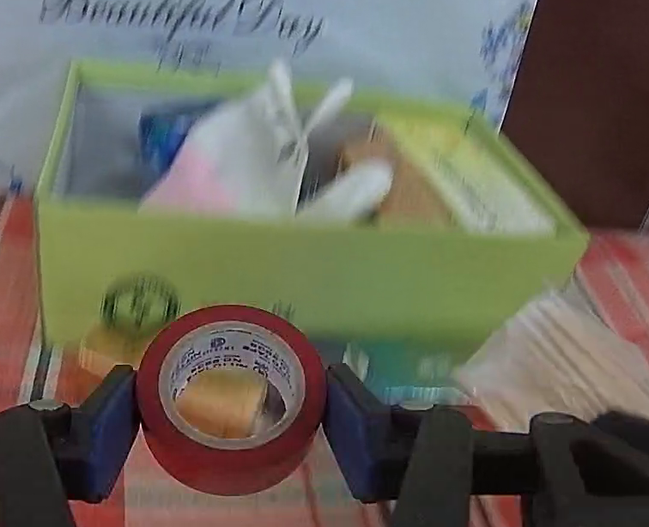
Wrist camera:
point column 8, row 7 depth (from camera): 31.6 centimeters
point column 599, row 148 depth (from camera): 49.6 centimeters
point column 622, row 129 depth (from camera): 49.2 centimeters
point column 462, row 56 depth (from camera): 41.5 centimeters
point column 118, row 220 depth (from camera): 24.6 centimeters
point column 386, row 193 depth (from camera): 31.3 centimeters
